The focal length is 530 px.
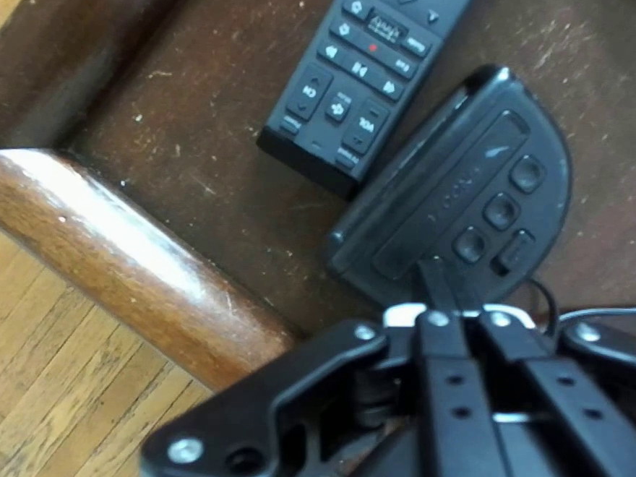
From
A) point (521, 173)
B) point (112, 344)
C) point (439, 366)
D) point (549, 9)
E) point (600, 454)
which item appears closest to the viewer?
point (600, 454)

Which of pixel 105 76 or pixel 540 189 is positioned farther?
pixel 105 76

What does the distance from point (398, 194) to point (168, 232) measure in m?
0.10

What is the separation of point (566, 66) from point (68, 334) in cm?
95.1

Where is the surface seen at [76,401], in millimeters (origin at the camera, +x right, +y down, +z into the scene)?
(-432, 292, 971)

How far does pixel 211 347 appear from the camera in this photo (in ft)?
0.66

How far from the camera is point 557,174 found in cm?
17.7

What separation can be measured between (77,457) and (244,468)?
105.7 cm

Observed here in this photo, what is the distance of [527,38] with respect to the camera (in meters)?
0.21

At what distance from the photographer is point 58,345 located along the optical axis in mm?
960

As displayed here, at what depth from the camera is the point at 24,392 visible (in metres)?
0.97

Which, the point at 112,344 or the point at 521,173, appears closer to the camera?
the point at 521,173

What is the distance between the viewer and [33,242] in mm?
199

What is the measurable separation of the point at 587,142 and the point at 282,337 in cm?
14.9

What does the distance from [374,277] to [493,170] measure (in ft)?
0.18

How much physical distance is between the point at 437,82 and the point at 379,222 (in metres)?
0.07

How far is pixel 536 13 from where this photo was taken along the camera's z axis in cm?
21.0

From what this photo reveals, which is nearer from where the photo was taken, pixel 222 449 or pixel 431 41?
pixel 222 449

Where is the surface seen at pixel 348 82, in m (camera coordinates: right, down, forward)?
(0.012, -0.059, 0.198)

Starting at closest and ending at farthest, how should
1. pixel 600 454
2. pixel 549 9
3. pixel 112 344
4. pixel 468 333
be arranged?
1. pixel 600 454
2. pixel 468 333
3. pixel 549 9
4. pixel 112 344

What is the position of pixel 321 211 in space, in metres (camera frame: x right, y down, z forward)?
(0.002, -0.011, 0.222)

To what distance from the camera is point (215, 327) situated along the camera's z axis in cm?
20.5

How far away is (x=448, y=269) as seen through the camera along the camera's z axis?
0.514ft
